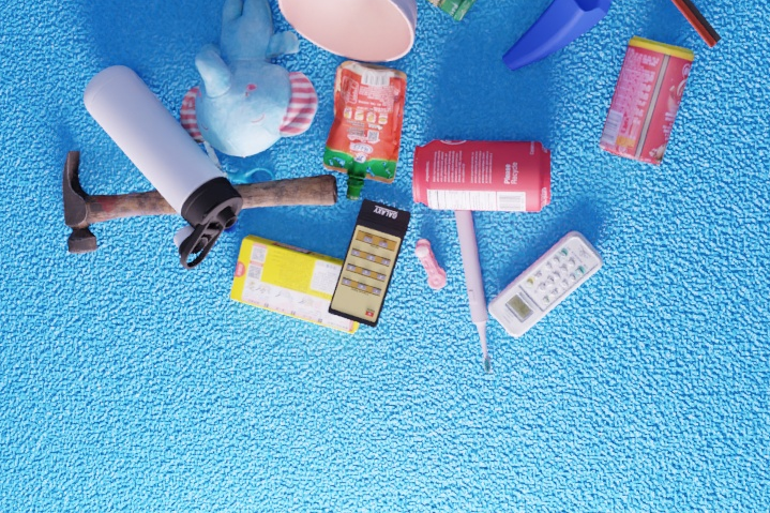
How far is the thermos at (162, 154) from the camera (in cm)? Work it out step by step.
Edges: (103, 68), (212, 245)
Real span across the line of sight ≈ 22.9 cm
Apparent span = √((212 - 103)² + (245 - 68)²) = 208 px
Focal length ≈ 980 px
Distance from the camera = focal length · real span / apparent span = 980 · 22.9 / 208 = 107.9 cm
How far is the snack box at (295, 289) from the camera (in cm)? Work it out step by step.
Edges: (231, 289), (359, 324)
Real span across the line of sight ≈ 15.1 cm
Apparent span = √((359 - 231)² + (324 - 289)²) = 133 px
Distance from the camera = focal length · real span / apparent span = 980 · 15.1 / 133 = 111.3 cm
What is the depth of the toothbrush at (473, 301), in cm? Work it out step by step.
Edges: (463, 210), (489, 373)
Real span across the line of sight ≈ 18.3 cm
Apparent span = √((489 - 463)² + (373 - 210)²) = 165 px
Distance from the camera = focal length · real span / apparent span = 980 · 18.3 / 165 = 108.7 cm
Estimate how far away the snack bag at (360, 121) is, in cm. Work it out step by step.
Edges: (374, 64), (355, 200)
Real span across the line of sight ≈ 15.2 cm
Apparent span = √((374 - 355)² + (200 - 64)²) = 137 px
Distance from the camera = focal length · real span / apparent span = 980 · 15.2 / 137 = 108.7 cm
